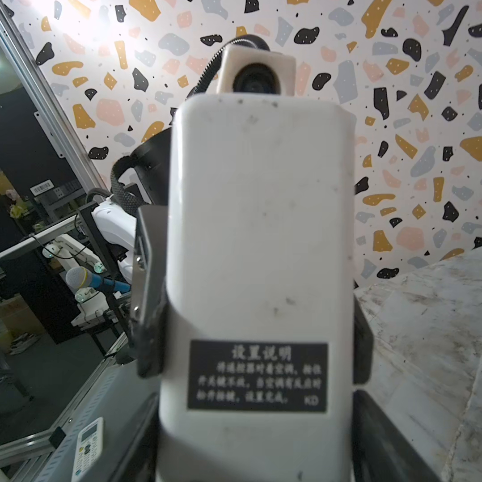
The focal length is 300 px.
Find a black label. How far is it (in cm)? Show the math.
Pixel: (259, 377)
Endpoints: (189, 374), (326, 378)
Span in the image = √((326 − 189)² + (378 − 374)²) = 137 px
Real span ≈ 3.7 cm
Distance = focal length × real span ÷ span in the image = 300 × 3.7 ÷ 137 = 8.1 cm
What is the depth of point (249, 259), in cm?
8.0
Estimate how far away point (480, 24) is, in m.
0.55
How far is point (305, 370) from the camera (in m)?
0.08
